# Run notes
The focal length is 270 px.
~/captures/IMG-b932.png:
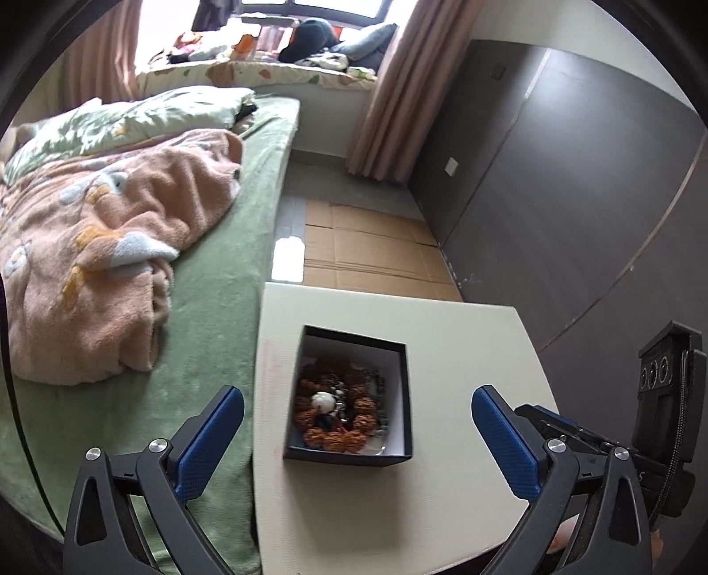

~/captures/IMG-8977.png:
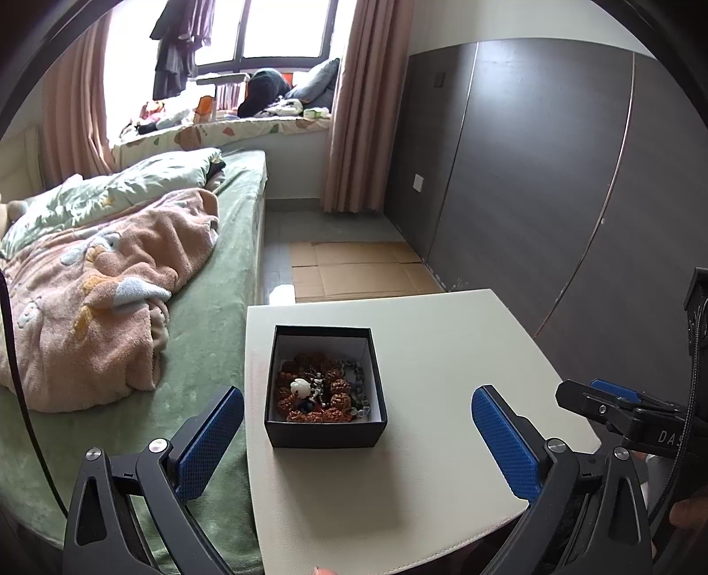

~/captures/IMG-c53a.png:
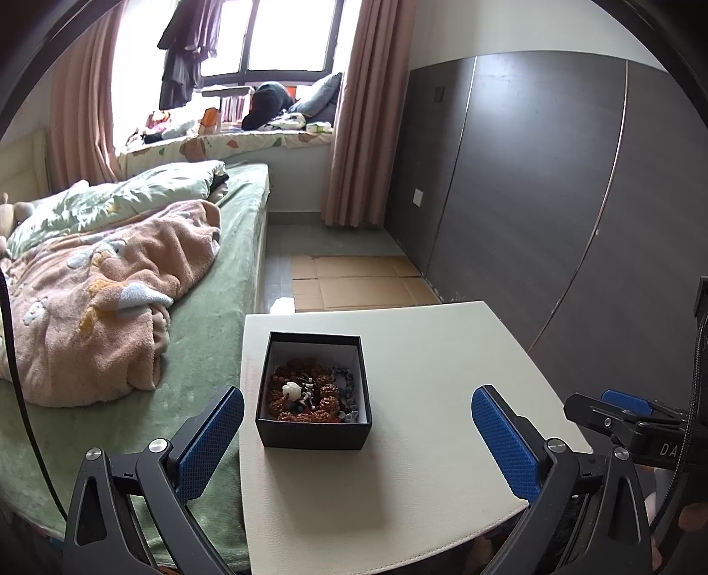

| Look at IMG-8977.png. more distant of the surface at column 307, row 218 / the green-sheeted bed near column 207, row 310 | The surface at column 307, row 218. |
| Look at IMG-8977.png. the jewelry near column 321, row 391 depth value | 26 cm. |
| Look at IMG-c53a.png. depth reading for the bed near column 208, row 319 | 37 cm. |
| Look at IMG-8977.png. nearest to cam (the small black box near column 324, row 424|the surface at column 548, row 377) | The small black box near column 324, row 424. |
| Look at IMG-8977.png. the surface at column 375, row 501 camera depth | 20 cm. |
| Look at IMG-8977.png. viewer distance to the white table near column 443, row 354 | 36 cm. |
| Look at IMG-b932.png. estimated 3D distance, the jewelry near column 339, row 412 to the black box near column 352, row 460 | 5 cm. |
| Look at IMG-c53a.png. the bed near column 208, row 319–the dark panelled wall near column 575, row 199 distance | 90 cm. |
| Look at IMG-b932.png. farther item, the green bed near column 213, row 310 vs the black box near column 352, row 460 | The green bed. |
